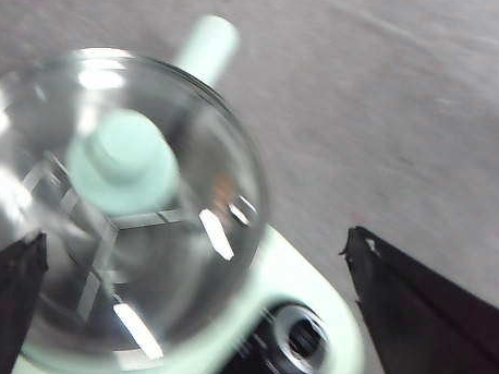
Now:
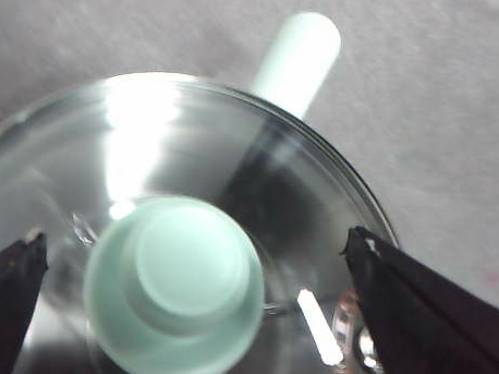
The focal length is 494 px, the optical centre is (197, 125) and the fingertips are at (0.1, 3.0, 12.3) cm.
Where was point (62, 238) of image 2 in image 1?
[42, 170]
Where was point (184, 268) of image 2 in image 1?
[130, 144]
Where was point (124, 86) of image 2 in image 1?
[87, 59]
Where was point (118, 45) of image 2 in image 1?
[70, 42]
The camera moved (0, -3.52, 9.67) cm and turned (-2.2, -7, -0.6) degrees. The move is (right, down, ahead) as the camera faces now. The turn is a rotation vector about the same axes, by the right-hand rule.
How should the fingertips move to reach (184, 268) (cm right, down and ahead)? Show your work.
Match in image 1: (130, 144)
Lens distortion: small
Without the rotation = (130, 144) rotated by (2.2, 7, 0.6) degrees = (191, 125)
Disparity in y = 125 - 268 = -143 px
Pixels from centre = 125 - 125 = 0 px
Depth = (focal length · move down - pixels from centre · move ahead) / disparity = (494 · (-3.52) - 0 · 9.67) / (-143) = (-1738.88 - 0) / (-143) = -1738.88 / (-143) = 12.2 cm
Right of the camera = (x - centre x) · depth / focal length = (184 - 197) · 12.2 / 494 = -0.3 cm
Down from the camera = (y - centre y) · depth / focal length = (268 - 125) · 12.2 / 494 = 3.5 cm
Offset = (right, down, depth) - fingertips = (-0.3, 3.5, 12.2) - (0.1, 3.0, 12.3) = (-0.4, 0.5, -0.1) cm
Between the fingers? yes
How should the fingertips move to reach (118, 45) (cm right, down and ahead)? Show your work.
Match in image 1: (70, 42)
Lens distortion: small
Without the rotation = (70, 42) rotated by (2.2, 7, 0.6) degrees = (133, 24)
Disparity in y = 24 - 45 = -21 px
Pixels from centre = 24 - 125 = -101 px
Depth = (focal length · move down - pixels from centre · move ahead) / disparity = (494 · (-3.52) - (-101) · 9.67) / (-21) = (-1738.88 - (-976.67)) / (-21) = -762.21 / (-21) = 36.3 cm
Right of the camera = (x - centre x) · depth / focal length = (118 - 197) · 36.3 / 494 = -5.8 cm
Down from the camera = (y - centre y) · depth / focal length = (45 - 125) · 36.3 / 494 = -5.9 cm
Offset = (right, down, depth) - fingertips = (-5.8, -5.9, 36.3) - (0.1, 3.0, 12.3) = (-5.9, -8.9, 24.0) cm
Between the fingers? no
